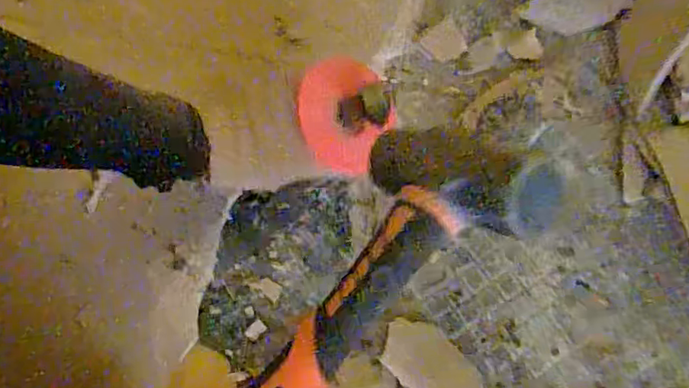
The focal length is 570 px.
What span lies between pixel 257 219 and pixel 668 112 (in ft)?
1.10

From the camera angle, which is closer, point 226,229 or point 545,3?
point 226,229

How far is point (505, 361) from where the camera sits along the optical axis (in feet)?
1.38

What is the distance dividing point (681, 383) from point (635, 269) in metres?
0.08

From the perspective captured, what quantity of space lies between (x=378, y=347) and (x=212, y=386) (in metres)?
0.12

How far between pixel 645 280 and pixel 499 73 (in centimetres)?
20.0

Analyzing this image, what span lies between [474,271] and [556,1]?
25.5 centimetres

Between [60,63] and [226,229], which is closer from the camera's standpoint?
[60,63]

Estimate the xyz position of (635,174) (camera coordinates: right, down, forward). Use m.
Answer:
(0.226, -0.015, 0.457)

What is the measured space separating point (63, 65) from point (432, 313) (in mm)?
300

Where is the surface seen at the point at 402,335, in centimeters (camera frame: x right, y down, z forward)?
(4.2, 10.4, 42.4)

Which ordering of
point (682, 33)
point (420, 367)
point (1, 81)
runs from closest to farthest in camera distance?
point (1, 81), point (420, 367), point (682, 33)

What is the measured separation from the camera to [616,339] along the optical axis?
423 millimetres

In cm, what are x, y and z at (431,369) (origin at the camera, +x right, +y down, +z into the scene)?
(6.3, 12.7, 41.7)

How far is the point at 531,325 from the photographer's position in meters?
0.43

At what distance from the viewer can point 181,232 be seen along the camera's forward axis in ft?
1.46

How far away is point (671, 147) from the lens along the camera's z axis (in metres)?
0.46

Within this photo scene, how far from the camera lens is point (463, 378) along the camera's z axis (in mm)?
415

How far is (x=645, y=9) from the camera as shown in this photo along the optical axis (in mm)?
488

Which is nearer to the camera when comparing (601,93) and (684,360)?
(684,360)

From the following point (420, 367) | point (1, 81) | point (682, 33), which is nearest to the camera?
point (1, 81)

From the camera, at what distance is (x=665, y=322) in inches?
16.77

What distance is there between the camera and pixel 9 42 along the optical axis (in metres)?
0.31
